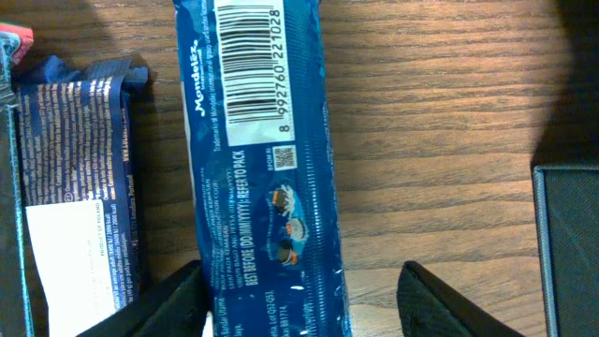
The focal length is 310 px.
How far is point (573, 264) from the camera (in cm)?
13.4
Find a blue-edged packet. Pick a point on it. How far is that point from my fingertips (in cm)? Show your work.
Where the fingertips would meet: pixel (298, 276), depth: about 9.5 cm
Blue-edged packet: pixel (253, 59), depth: about 7.5 cm
Ahead = object depth - fingertip depth = 7.5 - 9.5 = -2.0 cm
Right of the fingertips: about -1.1 cm
Down from the fingertips: about -6.1 cm
Total distance = sqrt(ahead^2 + right^2 + down^2) = sqrt((-2.0)^2 + (-1.1)^2 + (-6.1)^2) = 6.5 cm
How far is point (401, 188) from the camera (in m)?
0.131
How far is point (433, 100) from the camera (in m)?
0.132
